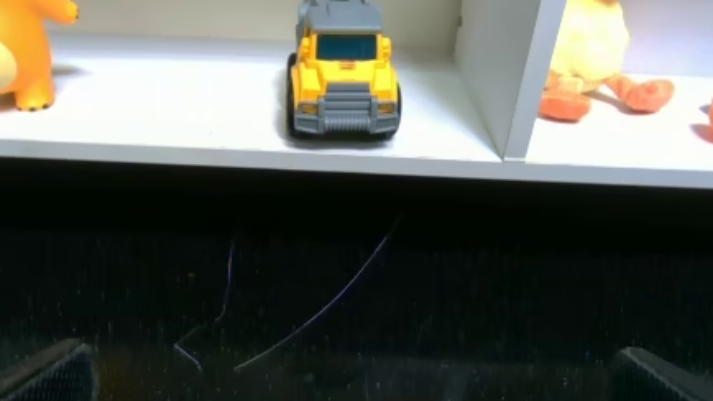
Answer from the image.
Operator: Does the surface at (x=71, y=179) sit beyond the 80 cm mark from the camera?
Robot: no
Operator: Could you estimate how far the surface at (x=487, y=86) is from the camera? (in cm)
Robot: 34.0 cm
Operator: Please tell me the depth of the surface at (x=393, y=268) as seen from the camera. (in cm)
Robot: 36.0 cm
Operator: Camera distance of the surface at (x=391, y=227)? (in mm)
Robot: 403 mm
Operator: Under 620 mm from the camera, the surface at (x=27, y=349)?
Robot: yes
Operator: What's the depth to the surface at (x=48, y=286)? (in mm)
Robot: 321 mm
